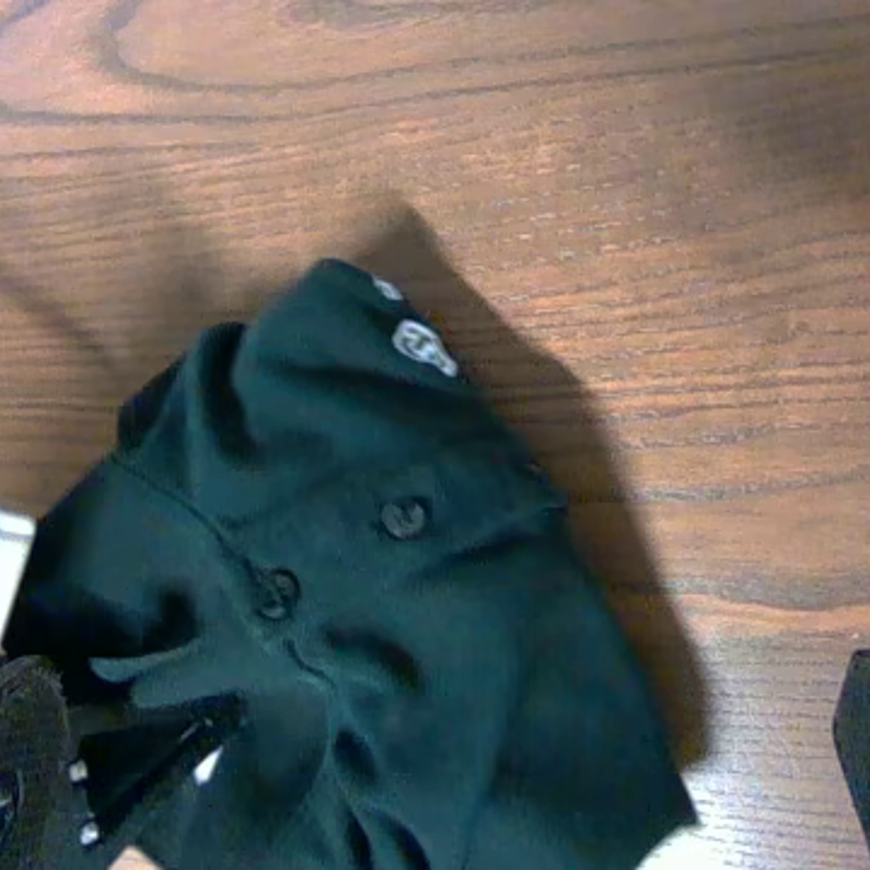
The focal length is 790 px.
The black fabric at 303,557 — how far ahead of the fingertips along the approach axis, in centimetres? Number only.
14.1
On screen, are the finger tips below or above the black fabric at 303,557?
below
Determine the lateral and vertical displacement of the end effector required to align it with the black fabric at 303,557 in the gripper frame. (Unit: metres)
0.046 left / 0.071 down
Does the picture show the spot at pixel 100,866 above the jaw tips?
no
